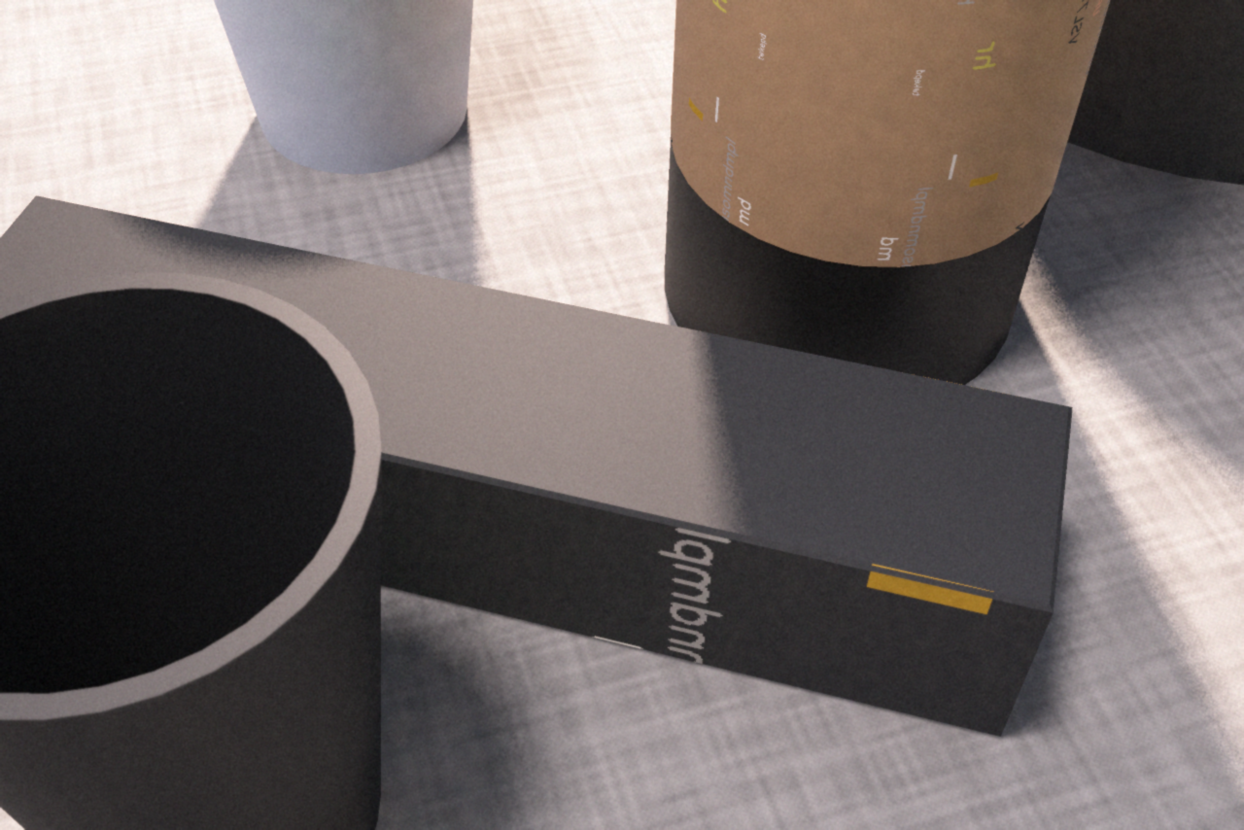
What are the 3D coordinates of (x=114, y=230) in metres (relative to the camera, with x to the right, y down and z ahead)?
(-0.094, -0.034, 0.266)

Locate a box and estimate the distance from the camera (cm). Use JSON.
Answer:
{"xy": [665, 474], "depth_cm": 22.9}

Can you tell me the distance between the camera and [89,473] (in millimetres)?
204

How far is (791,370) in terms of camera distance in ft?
0.802

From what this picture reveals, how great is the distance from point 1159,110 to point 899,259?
0.364ft

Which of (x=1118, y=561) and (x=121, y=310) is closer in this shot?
(x=121, y=310)

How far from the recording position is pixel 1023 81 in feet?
0.771

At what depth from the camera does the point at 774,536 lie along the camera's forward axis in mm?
221

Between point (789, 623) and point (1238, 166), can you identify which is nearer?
point (789, 623)

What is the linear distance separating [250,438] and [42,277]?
0.080 m

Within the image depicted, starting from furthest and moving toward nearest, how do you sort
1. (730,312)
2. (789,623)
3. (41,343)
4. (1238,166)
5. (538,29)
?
(538,29) → (1238,166) → (730,312) → (789,623) → (41,343)

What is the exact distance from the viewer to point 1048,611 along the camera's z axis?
0.701ft

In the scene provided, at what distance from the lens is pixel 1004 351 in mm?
302

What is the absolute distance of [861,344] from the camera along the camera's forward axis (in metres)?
0.275

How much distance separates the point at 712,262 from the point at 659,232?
49 millimetres

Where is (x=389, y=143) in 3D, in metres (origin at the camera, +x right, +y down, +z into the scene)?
(-0.054, -0.062, 0.332)

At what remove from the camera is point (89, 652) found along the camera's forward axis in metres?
0.220

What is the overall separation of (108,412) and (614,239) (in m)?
0.148
